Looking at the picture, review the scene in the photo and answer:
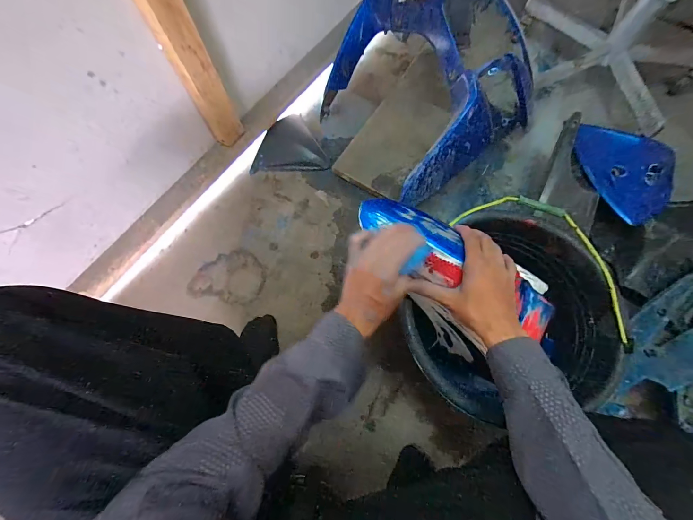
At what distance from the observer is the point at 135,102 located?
0.579 meters

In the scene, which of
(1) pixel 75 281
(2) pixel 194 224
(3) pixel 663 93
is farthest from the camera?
(3) pixel 663 93

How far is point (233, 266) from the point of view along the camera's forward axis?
2.580 feet

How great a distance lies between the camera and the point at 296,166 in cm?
87.0

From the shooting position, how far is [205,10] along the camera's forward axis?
58.0 cm

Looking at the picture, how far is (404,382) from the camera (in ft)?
2.250

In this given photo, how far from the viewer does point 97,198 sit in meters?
0.614

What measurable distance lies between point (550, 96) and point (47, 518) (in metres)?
1.276

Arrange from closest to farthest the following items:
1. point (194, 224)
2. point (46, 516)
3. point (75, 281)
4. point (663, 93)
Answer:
point (46, 516), point (75, 281), point (194, 224), point (663, 93)

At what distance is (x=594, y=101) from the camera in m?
0.923

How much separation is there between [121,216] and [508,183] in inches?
36.38

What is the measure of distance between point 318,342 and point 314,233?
46.2 centimetres

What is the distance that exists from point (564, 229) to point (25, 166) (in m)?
0.845

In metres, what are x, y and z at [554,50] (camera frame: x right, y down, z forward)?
(0.614, -0.618, 0.926)

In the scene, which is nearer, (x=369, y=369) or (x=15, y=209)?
(x=15, y=209)

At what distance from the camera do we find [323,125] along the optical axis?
92.1 cm

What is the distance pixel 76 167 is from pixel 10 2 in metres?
0.232

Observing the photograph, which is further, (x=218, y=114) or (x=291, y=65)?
(x=291, y=65)

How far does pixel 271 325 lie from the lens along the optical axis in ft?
2.348

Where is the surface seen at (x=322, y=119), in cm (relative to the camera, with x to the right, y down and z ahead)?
(-7.1, -41.1, 92.0)

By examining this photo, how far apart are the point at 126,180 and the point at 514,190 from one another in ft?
2.940

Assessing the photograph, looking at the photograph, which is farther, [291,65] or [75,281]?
[291,65]

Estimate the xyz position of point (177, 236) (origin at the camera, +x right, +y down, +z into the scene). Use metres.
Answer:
(-0.427, -0.059, 0.792)
